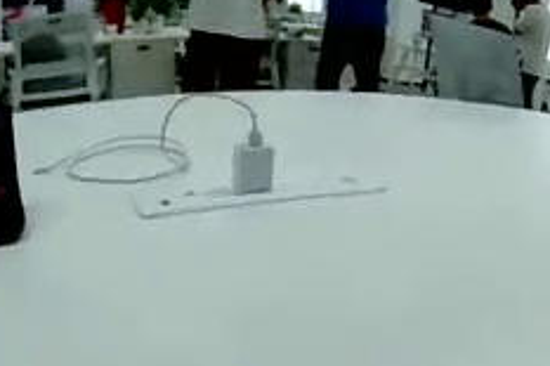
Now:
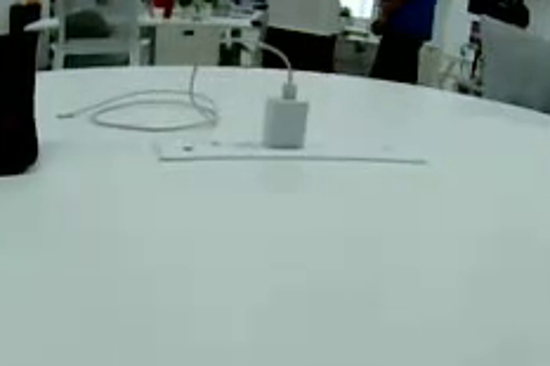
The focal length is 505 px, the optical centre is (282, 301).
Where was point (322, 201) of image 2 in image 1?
[299, 247]
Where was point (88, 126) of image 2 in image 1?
[67, 181]
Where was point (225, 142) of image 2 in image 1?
[200, 191]
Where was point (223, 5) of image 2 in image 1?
[175, 14]
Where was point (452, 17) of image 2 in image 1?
[403, 7]
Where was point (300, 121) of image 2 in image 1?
[268, 166]
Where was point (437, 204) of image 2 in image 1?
[405, 234]
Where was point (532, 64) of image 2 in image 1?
[484, 55]
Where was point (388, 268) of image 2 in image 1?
[366, 312]
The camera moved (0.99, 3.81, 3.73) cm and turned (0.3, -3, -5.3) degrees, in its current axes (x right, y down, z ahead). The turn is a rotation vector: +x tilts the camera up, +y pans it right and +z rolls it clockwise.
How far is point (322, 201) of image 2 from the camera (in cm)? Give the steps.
Same point in image 1: (299, 247)
Lens distortion: small
With the camera's turn undone = (299, 247) rotated by (-0.3, 3, 5.3) degrees = (330, 253)
Disparity in y = 253 - 201 = 52 px
Pixels from centre = 253 - 301 = -48 px
Depth = (focal length · move down - pixels from centre · move ahead) / disparity = (505 · 3.81 - (-48) · 3.73) / 52 = (1924.05 - (-179.04)) / 52 = 2103.09 / 52 = 40.4 cm
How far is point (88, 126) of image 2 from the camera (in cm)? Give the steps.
Same point in image 1: (67, 181)
Lens distortion: too large to triangulate
Depth ≈ 51.4 cm
